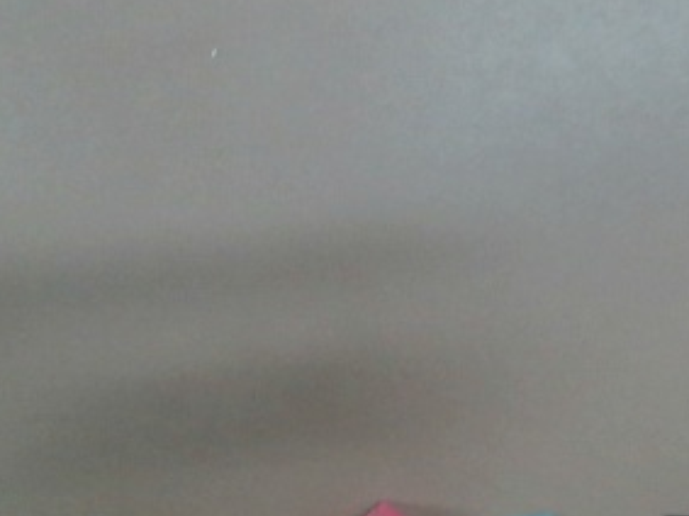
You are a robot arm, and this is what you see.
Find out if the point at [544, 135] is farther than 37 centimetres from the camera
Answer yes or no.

yes

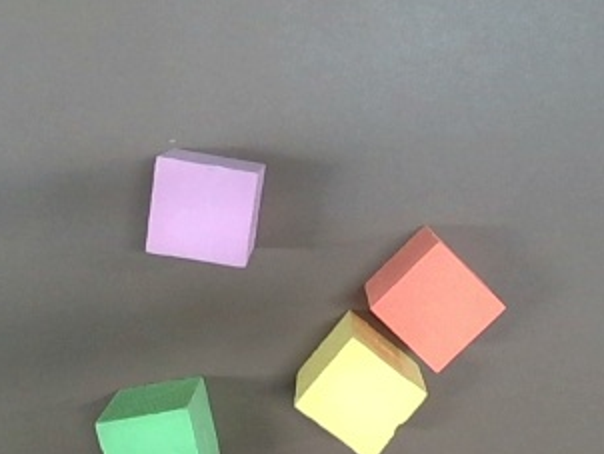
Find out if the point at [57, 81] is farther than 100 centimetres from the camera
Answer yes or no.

no

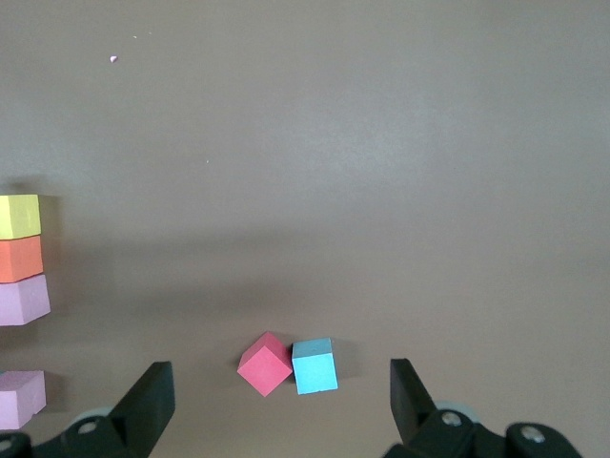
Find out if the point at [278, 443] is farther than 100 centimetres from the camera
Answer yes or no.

no

